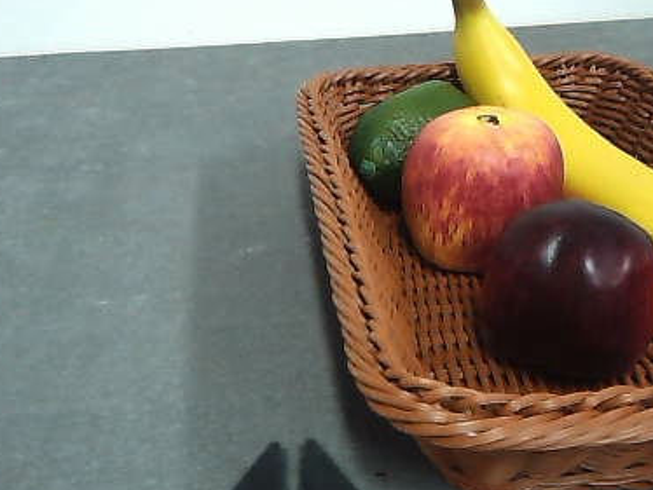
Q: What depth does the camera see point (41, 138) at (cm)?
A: around 53.5 cm
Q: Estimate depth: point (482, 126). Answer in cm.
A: around 33.9 cm
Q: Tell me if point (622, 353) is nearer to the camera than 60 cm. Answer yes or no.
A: yes
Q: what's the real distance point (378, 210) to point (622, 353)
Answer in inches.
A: around 6.2 in
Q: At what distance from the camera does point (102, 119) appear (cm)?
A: around 56.2 cm
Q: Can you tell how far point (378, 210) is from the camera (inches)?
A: around 16.0 in
